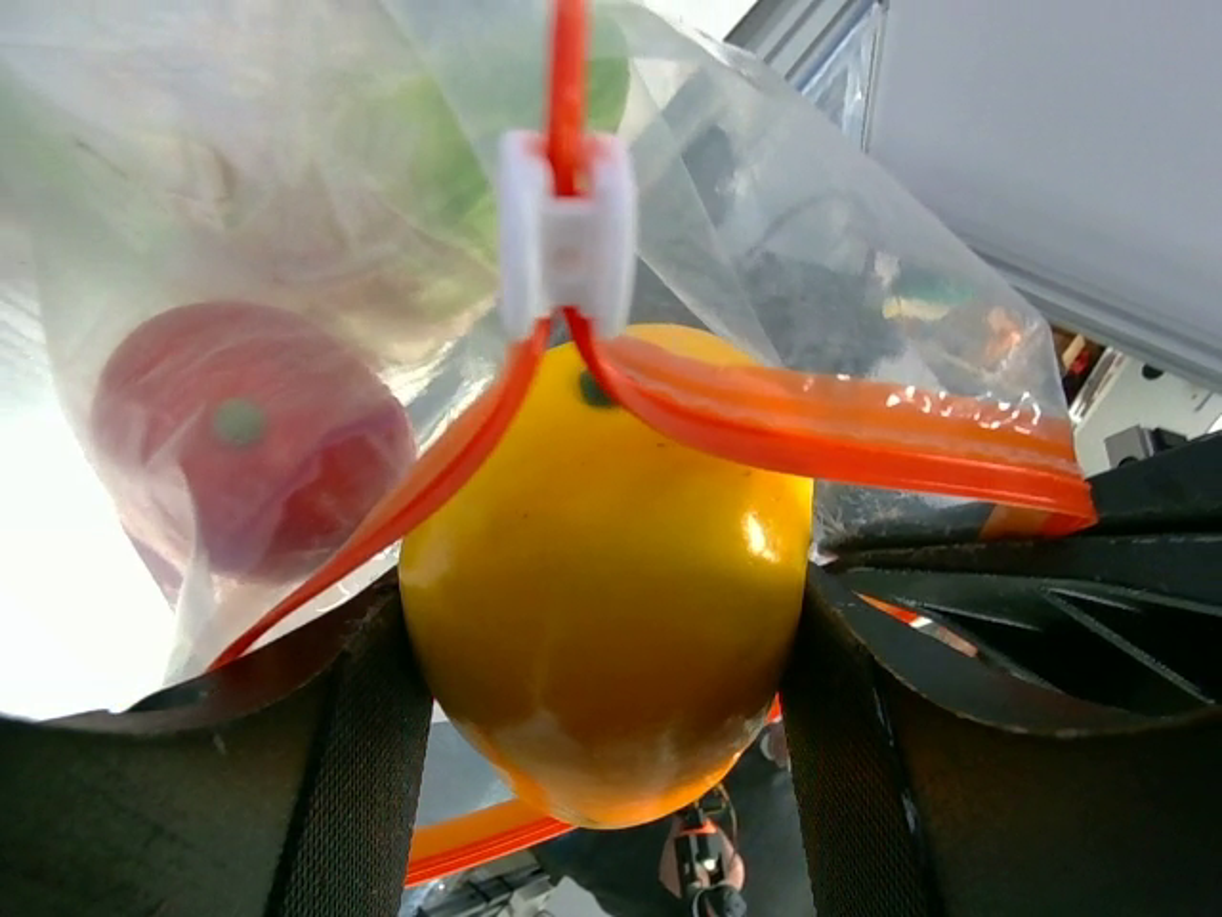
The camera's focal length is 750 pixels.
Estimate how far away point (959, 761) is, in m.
0.066
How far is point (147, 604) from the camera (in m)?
0.291
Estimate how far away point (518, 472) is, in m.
0.097
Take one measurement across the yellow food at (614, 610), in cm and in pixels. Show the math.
True span ≈ 5.4 cm
Endpoints: (440, 511), (770, 699)
Span in pixels = sqrt((770 - 440)^2 + (699 - 511)^2) = 380 px
